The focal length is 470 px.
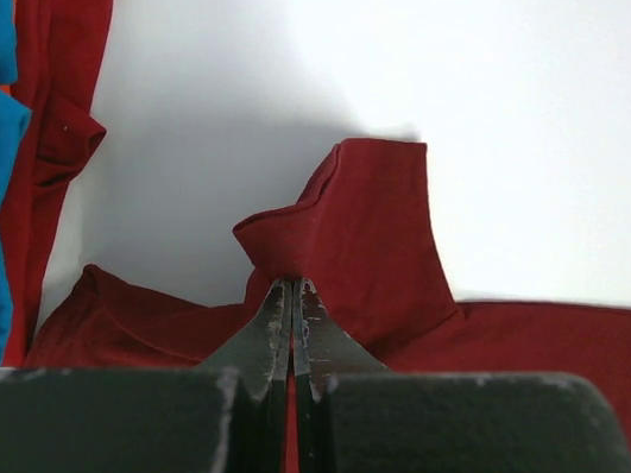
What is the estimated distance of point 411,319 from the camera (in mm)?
264

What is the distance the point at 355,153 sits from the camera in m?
0.245

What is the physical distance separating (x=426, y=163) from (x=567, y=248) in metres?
0.115

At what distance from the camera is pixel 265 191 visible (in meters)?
0.243

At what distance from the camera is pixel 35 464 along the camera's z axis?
3.0 centimetres

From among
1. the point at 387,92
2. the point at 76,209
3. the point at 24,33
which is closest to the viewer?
the point at 24,33

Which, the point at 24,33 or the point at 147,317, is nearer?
the point at 24,33

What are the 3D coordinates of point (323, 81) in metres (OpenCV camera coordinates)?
(0.004, -0.082, 0.245)

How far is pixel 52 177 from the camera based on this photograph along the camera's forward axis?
8.03 inches

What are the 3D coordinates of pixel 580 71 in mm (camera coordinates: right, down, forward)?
(159, -99, 283)

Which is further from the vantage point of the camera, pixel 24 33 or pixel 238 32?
pixel 238 32

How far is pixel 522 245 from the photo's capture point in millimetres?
289

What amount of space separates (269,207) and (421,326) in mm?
109

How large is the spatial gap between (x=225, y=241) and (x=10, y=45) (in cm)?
12.4

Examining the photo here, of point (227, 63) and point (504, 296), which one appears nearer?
point (227, 63)

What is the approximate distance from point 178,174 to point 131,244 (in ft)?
0.140

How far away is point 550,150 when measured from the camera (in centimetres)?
28.5

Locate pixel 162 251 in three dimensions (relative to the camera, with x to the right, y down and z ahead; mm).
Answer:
(-79, 7, 234)

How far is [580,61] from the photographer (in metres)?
0.283

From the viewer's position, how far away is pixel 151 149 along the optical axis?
22.7 centimetres

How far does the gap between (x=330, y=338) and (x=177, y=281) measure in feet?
0.519

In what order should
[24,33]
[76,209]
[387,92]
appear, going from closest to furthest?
[24,33] < [76,209] < [387,92]

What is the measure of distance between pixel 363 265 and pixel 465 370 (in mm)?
89
